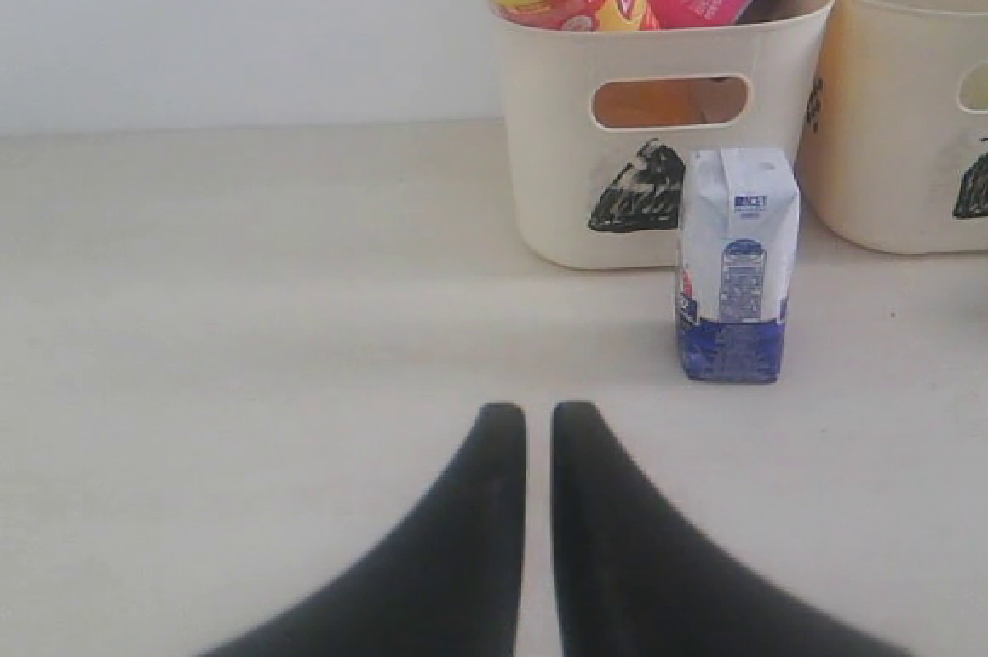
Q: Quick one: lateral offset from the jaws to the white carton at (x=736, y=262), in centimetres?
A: right by 8.2
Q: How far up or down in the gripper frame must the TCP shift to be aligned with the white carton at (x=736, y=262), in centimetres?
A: down by 5.2
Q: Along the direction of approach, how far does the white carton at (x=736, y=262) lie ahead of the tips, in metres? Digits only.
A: 0.237
